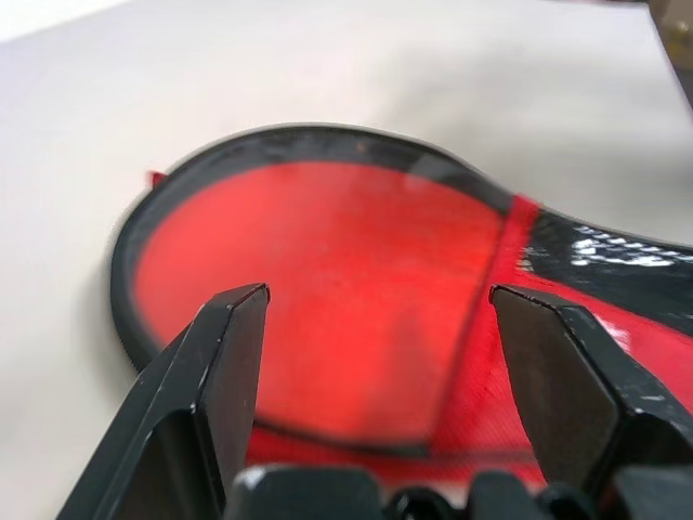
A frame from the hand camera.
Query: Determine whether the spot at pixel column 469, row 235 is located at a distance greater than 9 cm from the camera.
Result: Yes
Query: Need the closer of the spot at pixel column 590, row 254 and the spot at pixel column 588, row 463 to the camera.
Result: spot at pixel column 588, row 463
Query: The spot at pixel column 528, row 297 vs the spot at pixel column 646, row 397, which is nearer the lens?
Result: spot at pixel column 646, row 397
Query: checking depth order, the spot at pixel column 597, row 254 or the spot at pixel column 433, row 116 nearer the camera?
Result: spot at pixel column 597, row 254
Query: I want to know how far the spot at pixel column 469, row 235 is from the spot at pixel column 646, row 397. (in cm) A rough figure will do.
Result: 13
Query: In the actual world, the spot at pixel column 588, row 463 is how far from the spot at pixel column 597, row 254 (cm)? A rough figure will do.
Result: 14
